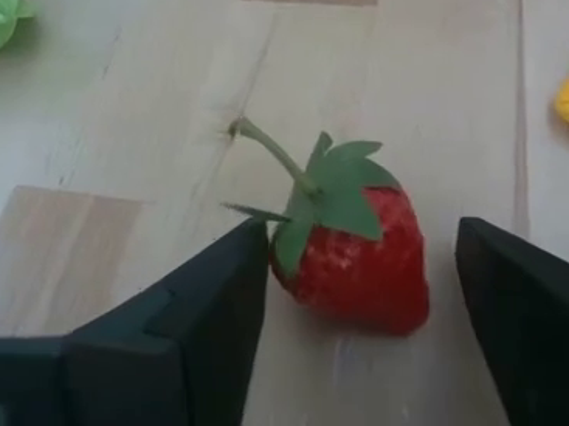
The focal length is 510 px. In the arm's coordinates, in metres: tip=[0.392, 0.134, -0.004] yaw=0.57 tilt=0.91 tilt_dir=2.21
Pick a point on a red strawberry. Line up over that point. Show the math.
Red strawberry: at (352, 254)
Going straight down, the gripper lands at: (363, 238)
Gap right in the picture ≈ -0.002 m
Gap up in the picture ≈ -0.008 m
Picture right, in the arm's axes = (cos(yaw), sin(yaw)) = (cos(0.57), sin(0.57)) = (0.842, 0.540)
Picture up, in the arm's axes = (-sin(yaw), cos(yaw)) = (-0.540, 0.842)
Move = gap right × picture right + gap up × picture up = -0.002 × (0.842, 0.540) + (-0.008) × (-0.540, 0.842) = (0.003, -0.008) m
Target = tip + move = (0.392, 0.134) + (0.003, -0.008) = (0.395, 0.126) m
Distance to move = √(0.003² + (-0.008)²) = 0.009 m
Lined up before moving (within 0.02 m)? 0.009 < 0.02, so yes
